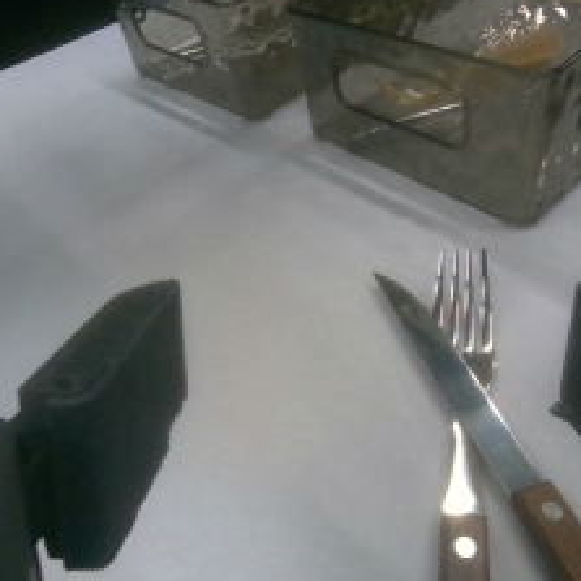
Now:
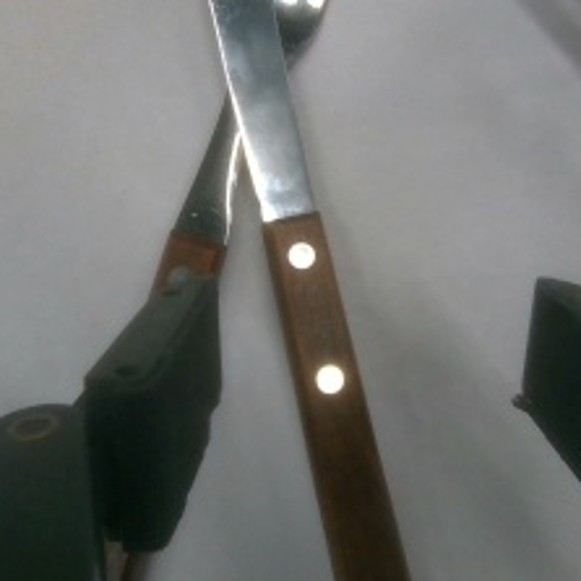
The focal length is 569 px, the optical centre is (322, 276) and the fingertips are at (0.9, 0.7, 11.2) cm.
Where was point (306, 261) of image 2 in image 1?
[557, 515]
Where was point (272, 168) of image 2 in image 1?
[501, 458]
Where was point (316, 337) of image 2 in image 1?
out of view
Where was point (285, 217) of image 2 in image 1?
[526, 487]
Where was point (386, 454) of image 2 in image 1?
out of view
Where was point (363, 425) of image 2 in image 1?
out of view
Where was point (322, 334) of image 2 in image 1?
out of view
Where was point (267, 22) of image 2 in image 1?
[462, 366]
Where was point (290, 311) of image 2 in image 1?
[559, 554]
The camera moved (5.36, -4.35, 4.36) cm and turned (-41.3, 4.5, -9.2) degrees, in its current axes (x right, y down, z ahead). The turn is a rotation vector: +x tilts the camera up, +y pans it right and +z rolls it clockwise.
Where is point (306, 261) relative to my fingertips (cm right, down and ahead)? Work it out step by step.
Same point in image 1: (557, 515)
Lens distortion: small
With the camera's turn undone = (557, 515) rotated by (41.3, -4.5, 9.2) degrees = (490, 116)
Disparity in x = 490 - 306 = 184 px
Pixels from centre = 490 - 322 = 168 px
Depth = (focal length * move right - pixels from centre * move ahead) / disparity = (569 * 5.36 - 168 * 4.36) / 184 = (3049.84 - 732.48) / 184 = 2317.36 / 184 = 12.6 cm
Right of the camera = (x - centre x) * depth / focal length = (306 - 322) * 12.6 / 569 = -0.4 cm
Down from the camera = (y - centre y) * depth / focal length = (261 - 276) * 12.6 / 569 = -0.3 cm
Offset = (right, down, depth) - fingertips = (-0.4, -0.3, 12.6) - (0.9, 0.7, 11.2) = (-1.3, -1.0, 1.4) cm
Between the fingers? no
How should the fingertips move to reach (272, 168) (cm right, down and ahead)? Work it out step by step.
Same point in image 1: (501, 458)
Lens distortion: small
With the camera's turn undone = (501, 458) rotated by (41.3, -4.5, 9.2) degrees = (458, 54)
Disparity in x = 458 - 272 = 186 px
Pixels from centre = 458 - 322 = 136 px
Depth = (focal length * move right - pixels from centre * move ahead) / disparity = (569 * 5.36 - 136 * 4.36) / 186 = (3049.84 - 592.96) / 186 = 2456.88 / 186 = 13.2 cm
Right of the camera = (x - centre x) * depth / focal length = (272 - 322) * 13.2 / 569 = -1.2 cm
Down from the camera = (y - centre y) * depth / focal length = (168 - 276) * 13.2 / 569 = -2.5 cm
Offset = (right, down, depth) - fingertips = (-1.2, -2.5, 13.2) - (0.9, 0.7, 11.2) = (-2.1, -3.2, 2.0) cm
Between the fingers? no
